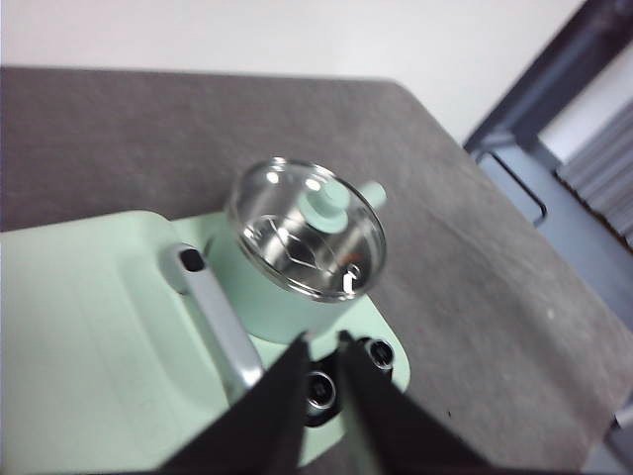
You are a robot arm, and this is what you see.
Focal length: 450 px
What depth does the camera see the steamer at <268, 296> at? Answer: 37.1 centimeters
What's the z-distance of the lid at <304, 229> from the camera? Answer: 39.6 centimeters
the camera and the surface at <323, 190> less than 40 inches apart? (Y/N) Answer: Y
